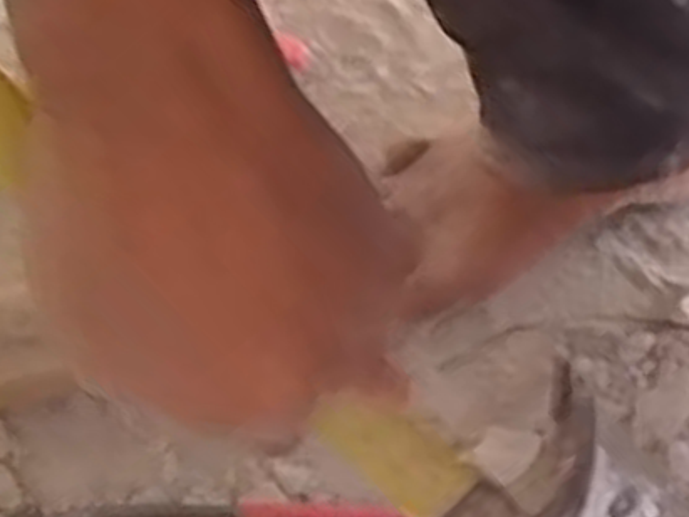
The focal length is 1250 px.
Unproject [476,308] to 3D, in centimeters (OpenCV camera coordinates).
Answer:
(6.6, 2.5, 61.8)

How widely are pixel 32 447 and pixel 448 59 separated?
1.008 feet

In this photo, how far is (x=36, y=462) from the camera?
58.2cm

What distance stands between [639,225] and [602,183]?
0.06 metres

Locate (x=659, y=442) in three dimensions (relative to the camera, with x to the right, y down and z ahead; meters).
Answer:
(0.149, 0.087, 0.586)

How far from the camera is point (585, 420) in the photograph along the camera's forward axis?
1.285ft

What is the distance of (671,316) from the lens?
24.17 inches

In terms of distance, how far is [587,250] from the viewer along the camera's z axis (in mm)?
637

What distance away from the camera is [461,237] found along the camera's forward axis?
60.2 cm

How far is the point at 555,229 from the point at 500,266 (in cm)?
3.2

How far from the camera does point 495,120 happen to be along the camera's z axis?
600 mm

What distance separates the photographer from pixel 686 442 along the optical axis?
0.58 m

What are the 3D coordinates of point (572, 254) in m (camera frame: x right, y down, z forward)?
(0.115, -0.002, 0.635)

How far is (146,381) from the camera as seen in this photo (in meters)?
0.29

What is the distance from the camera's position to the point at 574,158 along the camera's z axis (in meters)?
0.58
